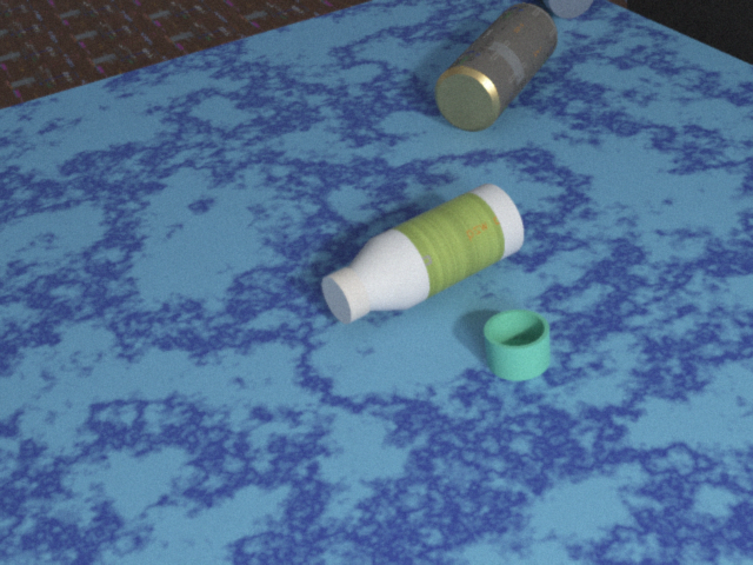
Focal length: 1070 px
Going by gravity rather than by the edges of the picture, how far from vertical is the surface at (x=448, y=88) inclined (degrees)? 0
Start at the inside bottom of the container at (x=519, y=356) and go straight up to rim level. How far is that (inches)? 0.7
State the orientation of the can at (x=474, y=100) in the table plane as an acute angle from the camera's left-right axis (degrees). 63
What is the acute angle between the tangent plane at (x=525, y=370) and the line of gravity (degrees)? 1
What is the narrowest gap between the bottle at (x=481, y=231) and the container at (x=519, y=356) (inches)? 1.9
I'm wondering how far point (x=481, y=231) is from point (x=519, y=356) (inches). 3.9
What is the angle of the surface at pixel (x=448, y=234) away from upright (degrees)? 50
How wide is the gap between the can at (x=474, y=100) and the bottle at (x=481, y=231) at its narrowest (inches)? 5.4
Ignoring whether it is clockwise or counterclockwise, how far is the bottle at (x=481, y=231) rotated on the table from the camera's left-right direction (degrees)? 35
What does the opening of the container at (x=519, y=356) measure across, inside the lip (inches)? 1.2
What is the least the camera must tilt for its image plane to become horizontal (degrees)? 56
